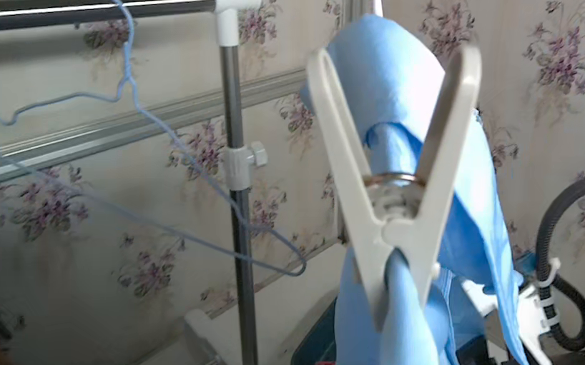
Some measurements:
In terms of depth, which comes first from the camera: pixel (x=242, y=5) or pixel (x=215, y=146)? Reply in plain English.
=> Pixel (x=242, y=5), I think.
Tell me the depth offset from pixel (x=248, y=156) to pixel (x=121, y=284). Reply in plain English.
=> Pixel (x=121, y=284) sits 0.257 metres further back.
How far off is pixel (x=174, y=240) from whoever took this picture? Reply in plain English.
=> 0.889 metres.
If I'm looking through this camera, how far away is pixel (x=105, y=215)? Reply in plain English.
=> Its depth is about 0.797 metres.
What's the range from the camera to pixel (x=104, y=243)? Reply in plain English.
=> Pixel (x=104, y=243) sits about 0.809 metres away.
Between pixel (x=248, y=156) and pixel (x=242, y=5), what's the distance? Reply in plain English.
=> Just about 0.164 metres.
